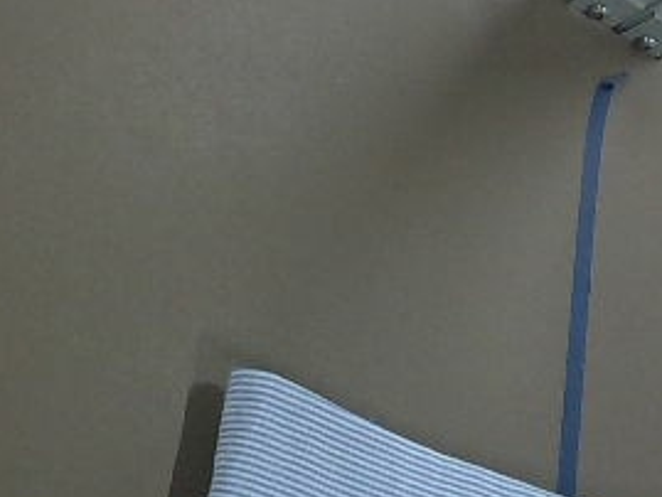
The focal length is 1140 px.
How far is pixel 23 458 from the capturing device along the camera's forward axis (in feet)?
1.106

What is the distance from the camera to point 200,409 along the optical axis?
1.248ft

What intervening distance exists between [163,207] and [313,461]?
4.00 inches

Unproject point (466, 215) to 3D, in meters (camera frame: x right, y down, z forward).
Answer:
(0.054, -0.014, 0.480)

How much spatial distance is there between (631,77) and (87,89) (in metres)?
0.292

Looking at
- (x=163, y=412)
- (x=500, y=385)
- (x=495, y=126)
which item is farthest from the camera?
(x=495, y=126)

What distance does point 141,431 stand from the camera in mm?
365

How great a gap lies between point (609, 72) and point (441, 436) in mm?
216

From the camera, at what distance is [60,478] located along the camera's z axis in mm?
343

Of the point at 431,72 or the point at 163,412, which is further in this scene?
the point at 431,72

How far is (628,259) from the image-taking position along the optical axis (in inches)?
21.01

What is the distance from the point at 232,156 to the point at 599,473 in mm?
202

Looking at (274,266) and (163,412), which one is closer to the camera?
(163,412)

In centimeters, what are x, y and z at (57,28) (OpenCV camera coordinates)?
(-9.4, -7.6, 38.9)

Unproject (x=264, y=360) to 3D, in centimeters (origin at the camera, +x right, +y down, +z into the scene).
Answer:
(-2.3, 3.9, 40.1)

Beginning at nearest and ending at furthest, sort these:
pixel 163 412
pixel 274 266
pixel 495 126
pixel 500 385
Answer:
1. pixel 163 412
2. pixel 274 266
3. pixel 500 385
4. pixel 495 126

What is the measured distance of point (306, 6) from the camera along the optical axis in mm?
461

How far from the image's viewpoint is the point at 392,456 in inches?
16.43

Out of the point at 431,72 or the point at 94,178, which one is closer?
the point at 94,178

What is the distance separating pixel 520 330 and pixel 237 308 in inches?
5.32

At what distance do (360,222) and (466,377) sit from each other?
73mm

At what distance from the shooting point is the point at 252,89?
17.01 inches

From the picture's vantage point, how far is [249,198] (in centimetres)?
41.8
